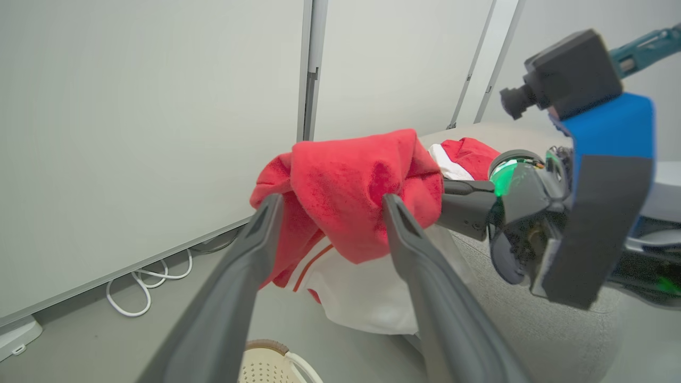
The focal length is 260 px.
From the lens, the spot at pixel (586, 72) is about 10.5 cm away.
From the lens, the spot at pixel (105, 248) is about 53.9 cm away.
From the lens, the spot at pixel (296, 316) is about 62.9 cm away.
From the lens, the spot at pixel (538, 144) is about 78.6 cm away.
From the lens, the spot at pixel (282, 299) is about 66.2 cm away.
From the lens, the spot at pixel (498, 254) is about 13.9 cm away.
